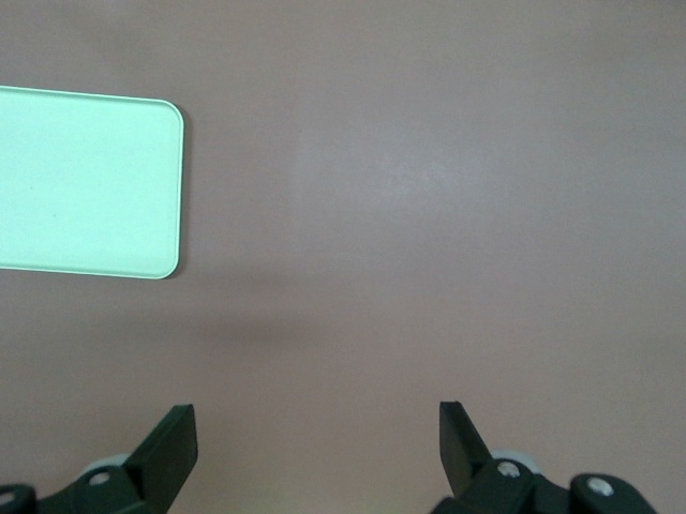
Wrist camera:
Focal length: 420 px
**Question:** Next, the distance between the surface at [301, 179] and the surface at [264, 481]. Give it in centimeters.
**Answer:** ~48.9 cm

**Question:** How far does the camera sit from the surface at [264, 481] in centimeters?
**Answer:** ~67.1 cm

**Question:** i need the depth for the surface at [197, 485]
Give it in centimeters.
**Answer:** ~66.8 cm

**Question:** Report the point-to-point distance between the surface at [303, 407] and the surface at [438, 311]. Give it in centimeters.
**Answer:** ~26.3 cm

